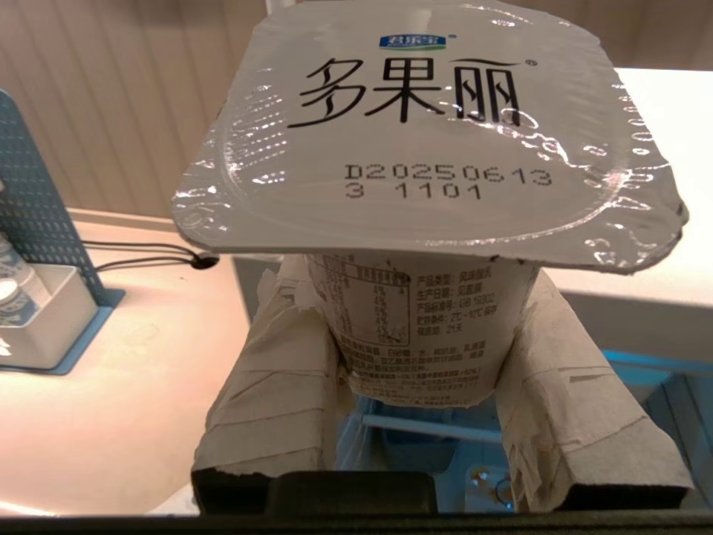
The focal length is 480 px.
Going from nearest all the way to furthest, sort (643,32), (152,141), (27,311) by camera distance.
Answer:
(643,32) < (27,311) < (152,141)

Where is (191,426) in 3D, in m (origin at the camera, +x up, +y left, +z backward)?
(-0.229, 0.238, -0.700)

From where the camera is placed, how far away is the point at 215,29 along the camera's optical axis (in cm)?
78.3

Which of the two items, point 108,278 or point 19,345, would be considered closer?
point 19,345

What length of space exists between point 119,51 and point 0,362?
562 millimetres

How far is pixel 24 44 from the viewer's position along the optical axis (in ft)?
2.862

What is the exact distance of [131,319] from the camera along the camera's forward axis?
2.883ft

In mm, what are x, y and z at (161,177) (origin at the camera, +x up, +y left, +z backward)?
(186, 403, -1008)

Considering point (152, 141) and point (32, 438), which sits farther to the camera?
point (152, 141)

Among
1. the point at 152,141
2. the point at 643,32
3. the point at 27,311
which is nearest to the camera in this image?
the point at 643,32

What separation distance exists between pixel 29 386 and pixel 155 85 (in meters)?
0.547

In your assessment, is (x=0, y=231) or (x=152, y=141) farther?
(x=152, y=141)

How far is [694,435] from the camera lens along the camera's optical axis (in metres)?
0.394

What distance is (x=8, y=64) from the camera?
90.5 cm

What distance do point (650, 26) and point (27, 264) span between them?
3.298ft

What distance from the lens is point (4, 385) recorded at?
30.68 inches

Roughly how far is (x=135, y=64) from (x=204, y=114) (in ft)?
0.453

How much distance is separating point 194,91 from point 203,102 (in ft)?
0.075

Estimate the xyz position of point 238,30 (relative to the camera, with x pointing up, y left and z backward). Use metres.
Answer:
(0.378, 0.190, -0.777)

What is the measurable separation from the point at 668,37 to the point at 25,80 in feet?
3.537

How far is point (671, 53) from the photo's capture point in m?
0.635

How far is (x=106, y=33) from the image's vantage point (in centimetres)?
82.7

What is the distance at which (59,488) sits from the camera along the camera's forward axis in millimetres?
640
